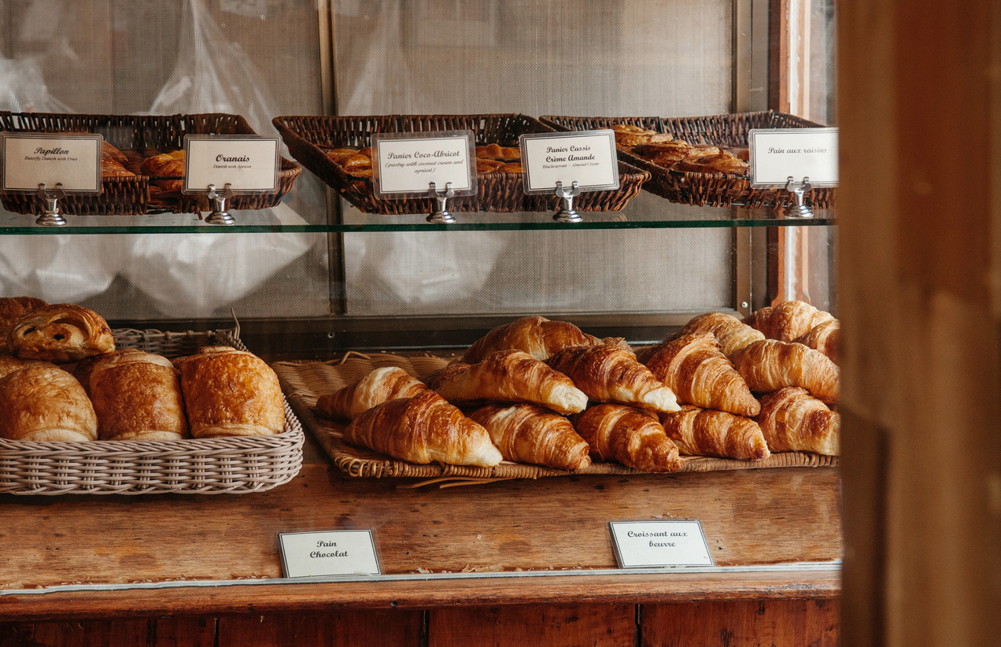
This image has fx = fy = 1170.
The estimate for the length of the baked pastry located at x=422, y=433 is 14 cm.
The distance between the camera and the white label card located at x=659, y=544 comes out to 100 cm.
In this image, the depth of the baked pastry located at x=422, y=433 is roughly 106 cm.
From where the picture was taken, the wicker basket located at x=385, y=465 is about 107 cm away.
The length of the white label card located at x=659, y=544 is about 8 cm.
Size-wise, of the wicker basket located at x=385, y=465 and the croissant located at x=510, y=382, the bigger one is the wicker basket.
